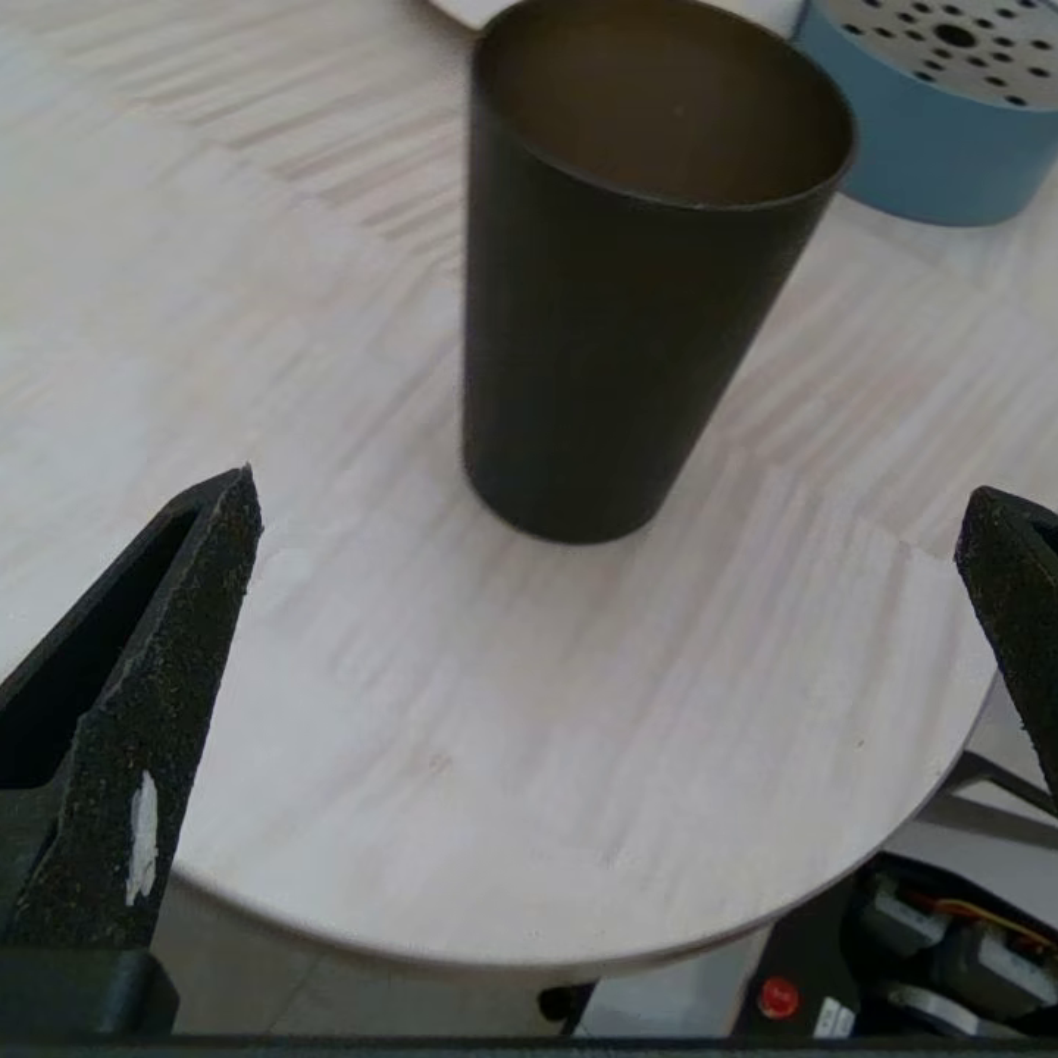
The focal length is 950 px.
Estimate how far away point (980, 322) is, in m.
0.365
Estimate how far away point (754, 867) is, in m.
0.218
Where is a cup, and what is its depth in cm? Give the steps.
Location: (663, 130)
Endpoints: (466, 267), (786, 275)
Apparent span = √((786 − 466)² + (275 − 267)²) = 320 px
True span ≈ 6.7 cm
Depth = focal length × true span ÷ apparent span = 950 × 6.7 ÷ 320 = 19.9 cm
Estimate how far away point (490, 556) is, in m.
0.262
